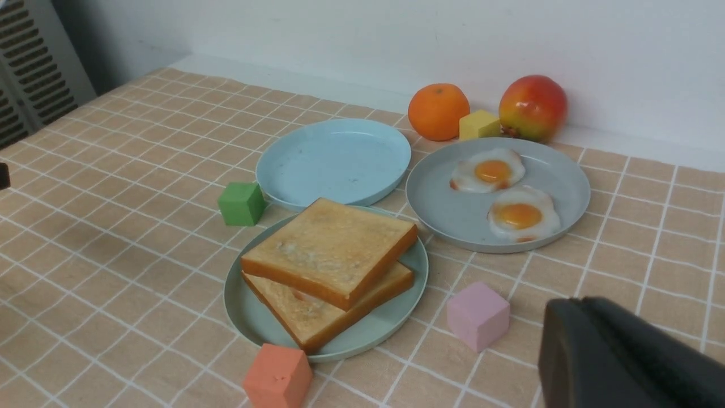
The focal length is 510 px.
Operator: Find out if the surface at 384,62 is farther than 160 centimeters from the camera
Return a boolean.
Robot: False
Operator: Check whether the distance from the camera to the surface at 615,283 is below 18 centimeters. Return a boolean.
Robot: False
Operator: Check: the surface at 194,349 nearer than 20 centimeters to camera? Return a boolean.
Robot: False
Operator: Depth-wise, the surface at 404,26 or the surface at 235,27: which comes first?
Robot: surface at 404,26
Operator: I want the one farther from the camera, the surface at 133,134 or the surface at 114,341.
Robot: surface at 133,134
